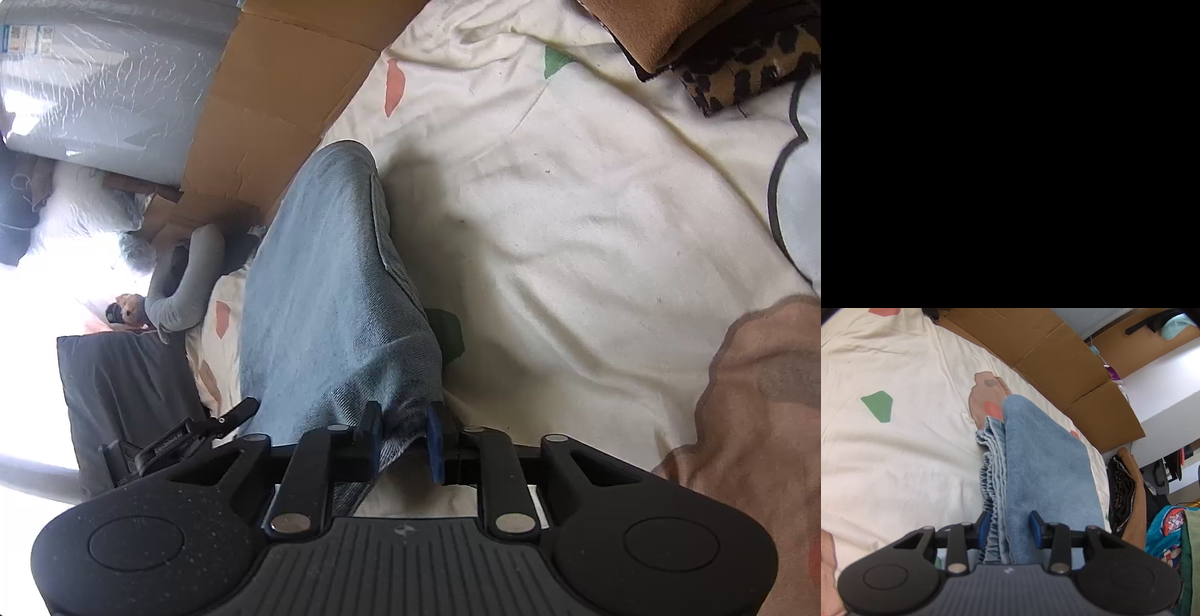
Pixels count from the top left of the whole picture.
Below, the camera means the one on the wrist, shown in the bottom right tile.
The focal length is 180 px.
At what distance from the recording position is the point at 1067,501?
22.5cm

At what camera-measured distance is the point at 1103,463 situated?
0.570 m

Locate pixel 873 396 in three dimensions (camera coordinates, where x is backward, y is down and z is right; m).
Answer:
(-0.158, -0.101, -0.172)

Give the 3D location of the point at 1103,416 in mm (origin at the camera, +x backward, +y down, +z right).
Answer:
(-494, -194, 307)

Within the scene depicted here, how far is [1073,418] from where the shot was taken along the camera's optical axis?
54.0 cm

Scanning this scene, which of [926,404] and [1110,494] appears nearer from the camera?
[926,404]

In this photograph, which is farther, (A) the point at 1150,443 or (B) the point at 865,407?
(A) the point at 1150,443

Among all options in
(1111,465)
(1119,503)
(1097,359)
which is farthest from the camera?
(1111,465)

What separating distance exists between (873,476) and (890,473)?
20mm

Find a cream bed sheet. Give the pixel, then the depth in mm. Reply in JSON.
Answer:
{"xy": [892, 450], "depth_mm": 162}

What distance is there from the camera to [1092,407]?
487mm

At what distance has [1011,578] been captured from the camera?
2.24 inches

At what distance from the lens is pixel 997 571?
0.060 meters

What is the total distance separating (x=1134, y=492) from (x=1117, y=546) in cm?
49.1

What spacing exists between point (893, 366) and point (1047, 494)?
28.8 cm

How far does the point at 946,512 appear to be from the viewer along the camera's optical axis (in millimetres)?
183

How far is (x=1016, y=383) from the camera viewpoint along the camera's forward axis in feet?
1.309

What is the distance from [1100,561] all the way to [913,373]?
30.4cm
